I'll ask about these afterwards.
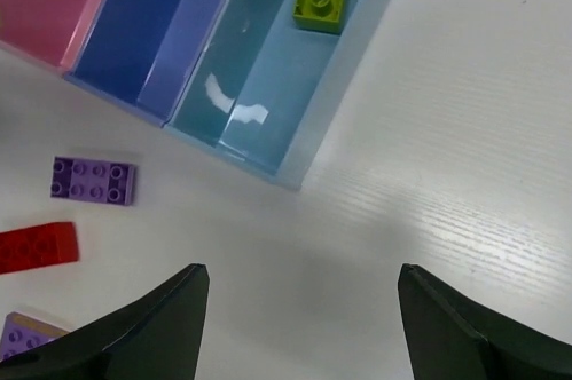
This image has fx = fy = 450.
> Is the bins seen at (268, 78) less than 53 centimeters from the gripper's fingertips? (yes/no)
Yes
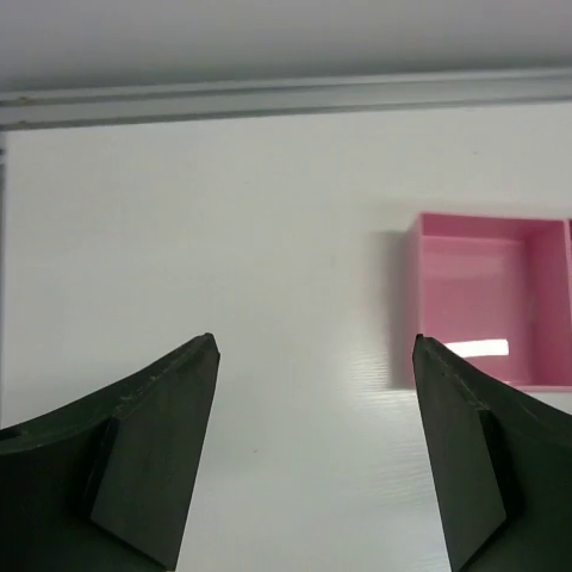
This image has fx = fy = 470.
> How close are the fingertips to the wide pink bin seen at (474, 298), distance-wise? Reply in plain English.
Approximately 39.0 centimeters.
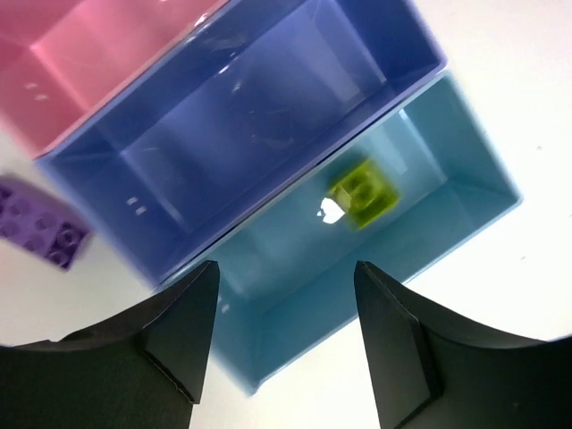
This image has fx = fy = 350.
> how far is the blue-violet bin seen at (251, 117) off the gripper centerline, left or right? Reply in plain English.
Around 2.1 centimeters left.
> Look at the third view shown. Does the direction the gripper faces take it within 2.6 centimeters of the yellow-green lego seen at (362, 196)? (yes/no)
No
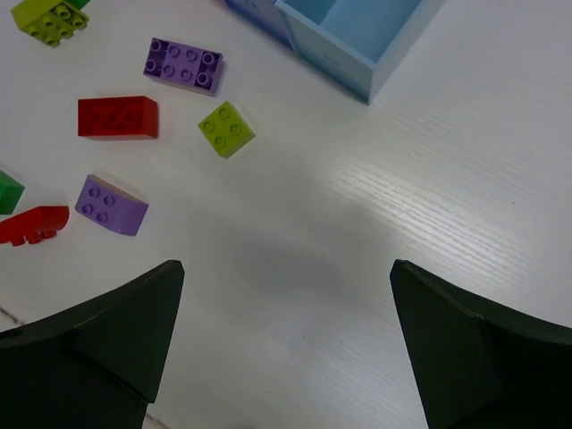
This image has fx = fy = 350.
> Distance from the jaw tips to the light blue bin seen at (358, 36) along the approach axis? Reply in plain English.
It's 20.3 centimeters.
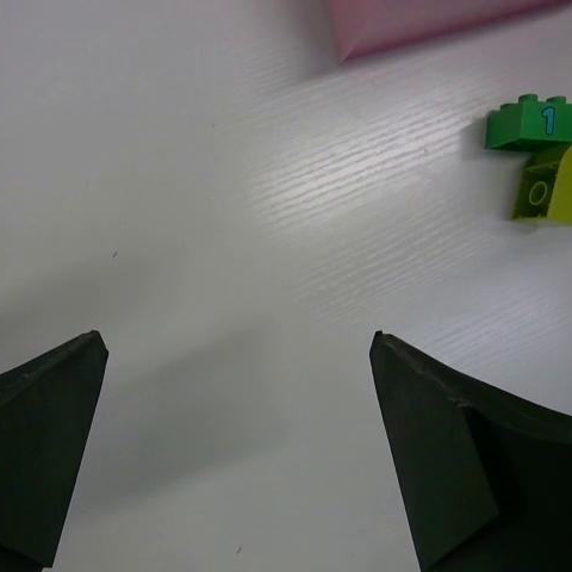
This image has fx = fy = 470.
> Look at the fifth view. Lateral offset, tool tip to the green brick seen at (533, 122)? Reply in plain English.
Probably 14.9 centimeters right.
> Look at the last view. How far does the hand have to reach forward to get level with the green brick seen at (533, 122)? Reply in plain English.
Approximately 13.4 centimeters.
